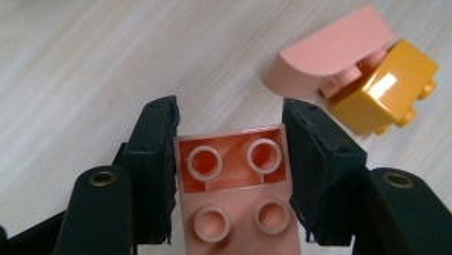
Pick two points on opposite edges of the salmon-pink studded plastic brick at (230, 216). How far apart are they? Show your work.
Physical size ~ 3.1 cm
Endpoints: (182, 222), (293, 209)
Apparent size = sqrt((293 - 182)**2 + (222 - 209)**2) = 112 px
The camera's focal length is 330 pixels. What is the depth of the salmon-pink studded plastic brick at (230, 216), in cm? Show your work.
Depth = focal length * physical size / apparent size = 330 * 3.1 / 112 = 9.1 cm
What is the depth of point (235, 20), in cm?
17.3
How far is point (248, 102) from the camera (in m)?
0.16
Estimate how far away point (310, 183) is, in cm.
8.1
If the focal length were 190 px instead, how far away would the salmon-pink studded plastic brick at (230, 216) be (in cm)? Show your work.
Depth = focal length * physical size / apparent size = 190 * 3.1 / 112 = 5.3 cm
